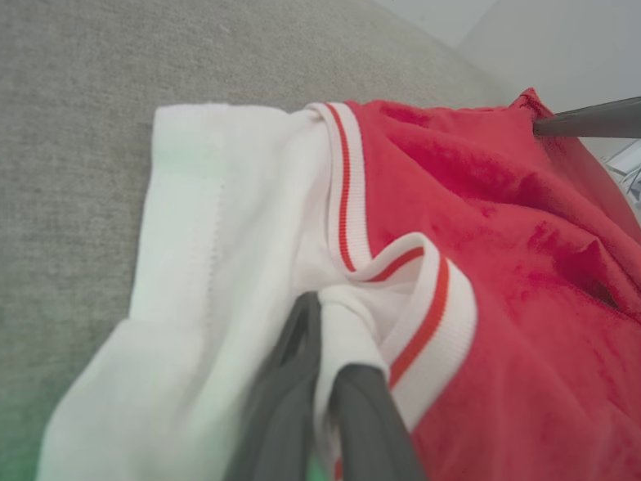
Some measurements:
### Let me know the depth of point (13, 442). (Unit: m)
About 0.070 metres from the camera.

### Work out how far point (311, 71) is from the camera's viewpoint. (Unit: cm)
Maybe 18.0 centimetres.

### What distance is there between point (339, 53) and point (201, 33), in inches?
I get 3.1 inches.

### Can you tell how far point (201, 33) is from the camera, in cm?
Around 15.3 centimetres.

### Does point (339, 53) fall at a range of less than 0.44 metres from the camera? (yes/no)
yes

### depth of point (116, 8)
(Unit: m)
Its depth is about 0.136 metres.

